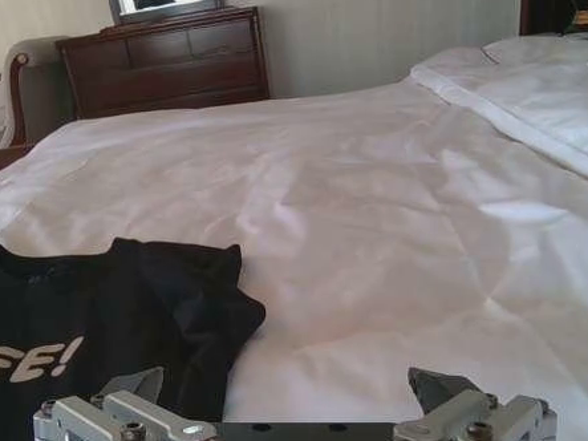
Query: From this vantage point, how far off is the surface at 198,187?
Result: 0.843 metres
Query: Calculate the distance from the surface at 198,187 to the surface at 243,242.
Result: 0.236 metres
Query: Give the depth of the surface at 381,43 relative to the camera.
Result: 3.389 metres
Query: i need the depth for the surface at 243,242
Result: 0.641 metres
Query: Find the depth of the surface at 312,193.
Result: 0.734 metres
Query: Does the gap between the lens and the surface at 397,371 exceed 0.2 metres? Answer yes or no.
Result: yes
